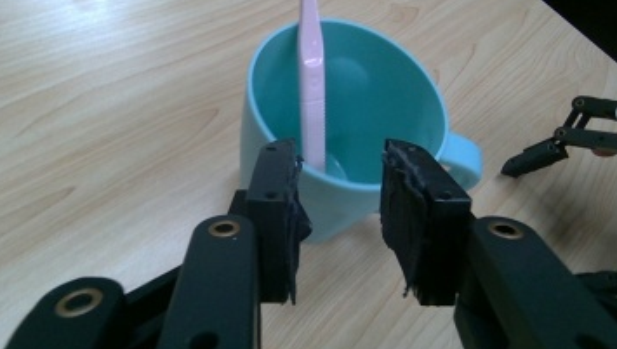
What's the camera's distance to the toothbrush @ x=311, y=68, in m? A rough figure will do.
Maybe 0.17 metres.

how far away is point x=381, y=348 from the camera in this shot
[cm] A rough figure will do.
Depth: 21 centimetres.

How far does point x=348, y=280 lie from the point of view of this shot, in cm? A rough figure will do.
23 centimetres.

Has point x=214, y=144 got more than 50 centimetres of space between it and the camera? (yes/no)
No.

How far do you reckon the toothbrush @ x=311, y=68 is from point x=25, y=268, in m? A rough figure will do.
About 0.17 metres.

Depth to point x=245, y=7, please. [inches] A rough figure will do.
Looks like 12 inches.

